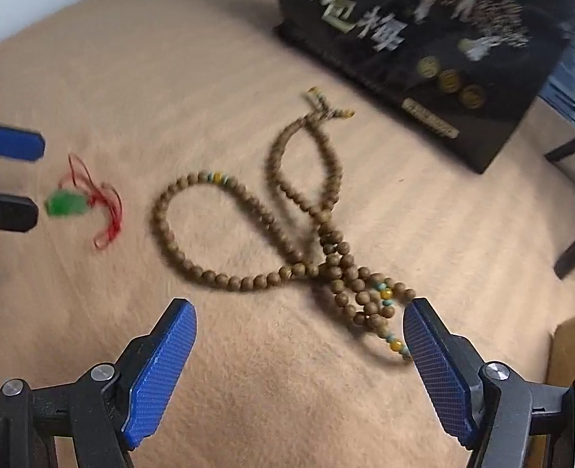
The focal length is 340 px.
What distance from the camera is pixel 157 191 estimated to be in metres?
0.185

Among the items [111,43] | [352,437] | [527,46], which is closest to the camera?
[352,437]

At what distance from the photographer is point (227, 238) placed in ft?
0.574

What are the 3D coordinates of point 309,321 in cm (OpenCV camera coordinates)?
(1.0, 4.1, 15.7)

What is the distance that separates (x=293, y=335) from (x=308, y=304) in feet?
0.057

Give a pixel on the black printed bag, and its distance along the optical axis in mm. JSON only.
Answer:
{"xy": [418, 10], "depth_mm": 191}

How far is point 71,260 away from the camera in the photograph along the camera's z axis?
15.7cm

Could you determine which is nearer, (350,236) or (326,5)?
(350,236)

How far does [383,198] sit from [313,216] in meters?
0.053

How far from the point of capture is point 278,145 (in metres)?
0.209

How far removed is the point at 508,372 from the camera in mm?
69

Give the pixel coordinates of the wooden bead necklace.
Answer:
(330, 237)

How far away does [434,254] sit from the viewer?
0.183 meters

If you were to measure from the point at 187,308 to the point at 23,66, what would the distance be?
32.8 cm

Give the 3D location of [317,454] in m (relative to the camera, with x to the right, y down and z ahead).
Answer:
(0.012, 0.097, 0.126)

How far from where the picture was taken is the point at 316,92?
0.233 m

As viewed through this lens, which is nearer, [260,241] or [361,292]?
[361,292]

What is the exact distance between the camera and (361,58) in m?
0.236

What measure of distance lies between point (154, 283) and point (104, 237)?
0.041m
